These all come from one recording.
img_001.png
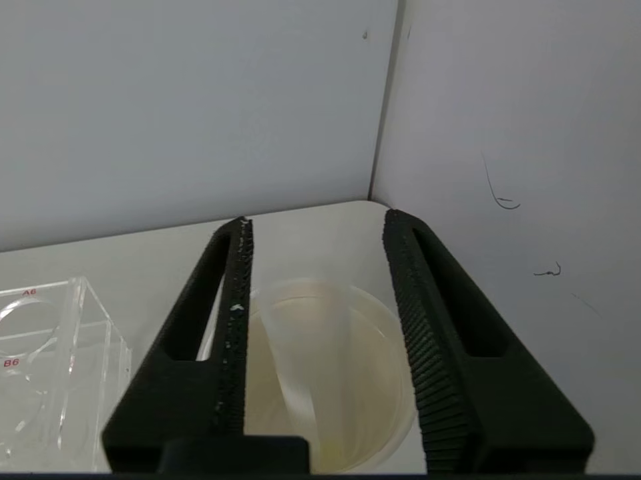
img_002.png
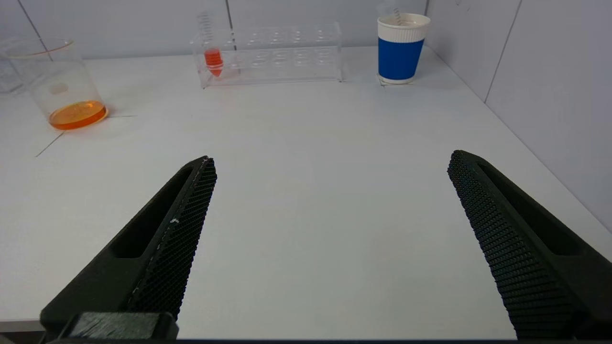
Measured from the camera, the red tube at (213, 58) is 19.8in away.
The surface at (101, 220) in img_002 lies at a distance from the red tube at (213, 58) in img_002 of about 12.4in.
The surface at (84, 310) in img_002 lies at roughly 2.6in from the camera.
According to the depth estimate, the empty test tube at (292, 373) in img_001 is 6.7in from the camera.
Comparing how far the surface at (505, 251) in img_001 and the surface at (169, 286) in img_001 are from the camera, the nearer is the surface at (505, 251) in img_001.
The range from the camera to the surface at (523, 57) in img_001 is 6.9in.
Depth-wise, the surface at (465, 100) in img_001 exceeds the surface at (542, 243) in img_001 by 1.4in.
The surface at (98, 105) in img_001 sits 10.0in from the camera.
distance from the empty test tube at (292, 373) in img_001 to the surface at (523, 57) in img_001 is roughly 6.0in
